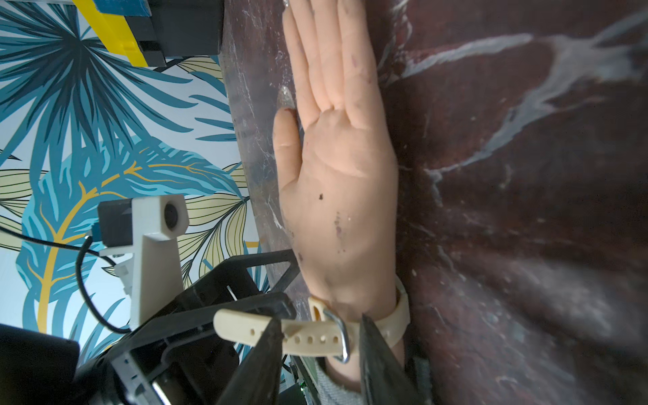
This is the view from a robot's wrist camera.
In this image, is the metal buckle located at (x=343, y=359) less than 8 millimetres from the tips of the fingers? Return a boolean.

False

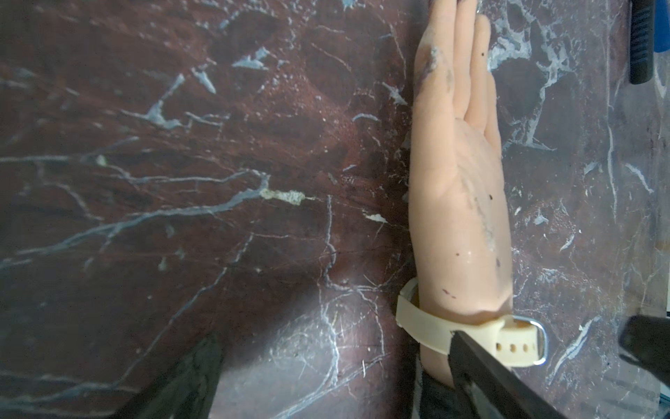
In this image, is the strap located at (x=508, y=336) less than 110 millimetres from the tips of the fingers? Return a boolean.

True

